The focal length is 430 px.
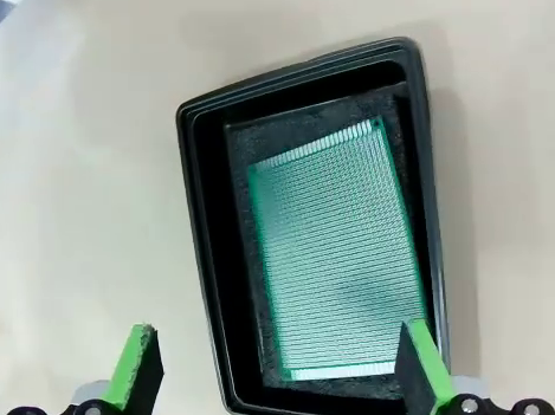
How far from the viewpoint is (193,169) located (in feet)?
0.78

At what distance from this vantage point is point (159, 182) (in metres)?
0.30

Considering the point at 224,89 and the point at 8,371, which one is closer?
the point at 224,89

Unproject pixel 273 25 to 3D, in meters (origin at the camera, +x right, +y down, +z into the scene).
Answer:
(-0.002, -0.110, 0.241)

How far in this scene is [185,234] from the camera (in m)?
0.29

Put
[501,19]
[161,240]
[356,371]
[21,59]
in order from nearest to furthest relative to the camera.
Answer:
[501,19] < [356,371] < [161,240] < [21,59]

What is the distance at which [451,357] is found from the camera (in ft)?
0.67

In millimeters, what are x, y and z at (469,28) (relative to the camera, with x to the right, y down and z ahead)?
(96, -90, 186)

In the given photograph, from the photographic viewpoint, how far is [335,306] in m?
0.22

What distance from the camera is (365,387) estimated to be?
21.5 cm

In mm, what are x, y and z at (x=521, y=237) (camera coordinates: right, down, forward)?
(119, 14, 184)

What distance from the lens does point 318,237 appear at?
8.68 inches

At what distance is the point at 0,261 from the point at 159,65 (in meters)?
0.36

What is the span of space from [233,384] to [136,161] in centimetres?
17.7

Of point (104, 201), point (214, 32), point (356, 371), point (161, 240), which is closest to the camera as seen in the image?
point (356, 371)

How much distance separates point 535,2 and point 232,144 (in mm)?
185

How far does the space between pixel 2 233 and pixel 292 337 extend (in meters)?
0.41

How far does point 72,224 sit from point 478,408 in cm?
36.4

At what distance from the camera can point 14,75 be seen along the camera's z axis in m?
0.41

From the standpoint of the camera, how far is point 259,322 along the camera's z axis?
247mm

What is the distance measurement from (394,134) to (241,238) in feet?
0.35

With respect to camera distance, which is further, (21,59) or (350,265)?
(21,59)
